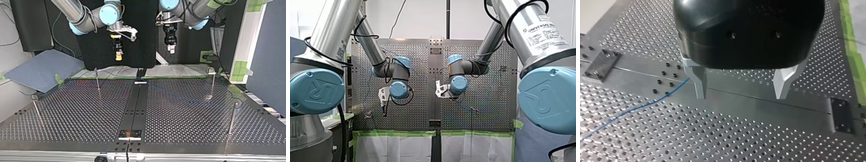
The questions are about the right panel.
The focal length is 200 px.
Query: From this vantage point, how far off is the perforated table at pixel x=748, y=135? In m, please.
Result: Depth: 0.464 meters.
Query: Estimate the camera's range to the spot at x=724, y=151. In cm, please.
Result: 43.5 centimeters from the camera.
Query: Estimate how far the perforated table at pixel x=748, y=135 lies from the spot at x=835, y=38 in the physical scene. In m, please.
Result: I get 0.496 meters.
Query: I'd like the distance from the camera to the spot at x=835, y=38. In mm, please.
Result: It's roughly 711 millimeters from the lens.
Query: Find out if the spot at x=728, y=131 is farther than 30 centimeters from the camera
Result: yes
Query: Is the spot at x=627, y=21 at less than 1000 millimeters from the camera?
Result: yes
